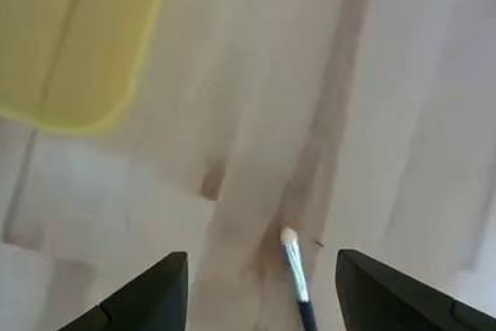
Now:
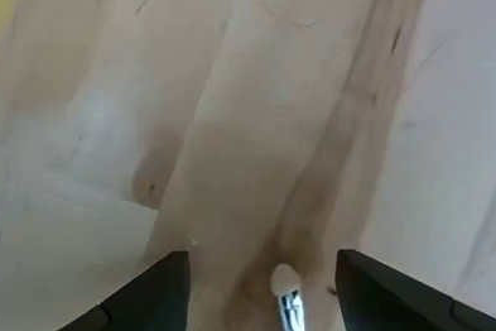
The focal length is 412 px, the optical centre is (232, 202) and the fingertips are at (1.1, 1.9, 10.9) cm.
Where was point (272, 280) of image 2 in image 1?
[281, 236]
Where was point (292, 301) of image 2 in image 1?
[292, 247]
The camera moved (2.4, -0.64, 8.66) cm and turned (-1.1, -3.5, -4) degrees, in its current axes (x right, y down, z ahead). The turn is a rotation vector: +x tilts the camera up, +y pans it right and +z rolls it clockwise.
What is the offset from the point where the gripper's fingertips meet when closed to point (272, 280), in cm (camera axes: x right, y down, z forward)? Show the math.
Match in image 1: (281, 236)
Lens distortion: small
Corrected for the turn = (281, 236) rotated by (1.1, 3.5, 4) degrees = (304, 233)
Shift in y = 233 − 280 = -47 px
Pixels from centre = 233 − 202 = 31 px
Depth = (focal length × move down − pixels from centre × move ahead) ÷ shift = (412 × (-0.64) − 31 × 8.66) ÷ (-47) = (-263.68 − 268.46) ÷ (-47) = -532.14 ÷ (-47) = 11.3 cm
Right of the camera = (x − centre x) × depth ÷ focal length = (272 − 232) × 11.3 ÷ 412 = 1.1 cm
Down from the camera = (y − centre y) × depth ÷ focal length = (280 − 202) × 11.3 ÷ 412 = 2.1 cm
Offset = (right, down, depth) − fingertips = (1.1, 2.1, 11.3) − (1.1, 1.9, 10.9) = (0.0, 0.2, 0.4) cm
Between the fingers? yes
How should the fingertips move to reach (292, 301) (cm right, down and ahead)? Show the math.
Match in image 1: (292, 247)
Lens distortion: small
Corrected for the turn = (292, 247) rotated by (1.1, 3.5, 4) degrees = (315, 244)
Shift in y = 244 − 301 = -57 px
Pixels from centre = 244 − 202 = 42 px
Depth = (focal length × move down − pixels from centre × move ahead) ÷ shift = (412 × (-0.64) − 42 × 8.66) ÷ (-57) = (-263.68 − 363.72) ÷ (-57) = -627.4 ÷ (-57) = 11.0 cm
Right of the camera = (x − centre x) × depth ÷ focal length = (292 − 232) × 11.0 ÷ 412 = 1.6 cm
Down from the camera = (y − centre y) × depth ÷ focal length = (301 − 202) × 11.0 ÷ 412 = 2.6 cm
Offset = (right, down, depth) − fingertips = (1.6, 2.6, 11.0) − (1.1, 1.9, 10.9) = (0.5, 0.7, 0.1) cm
Between the fingers? yes
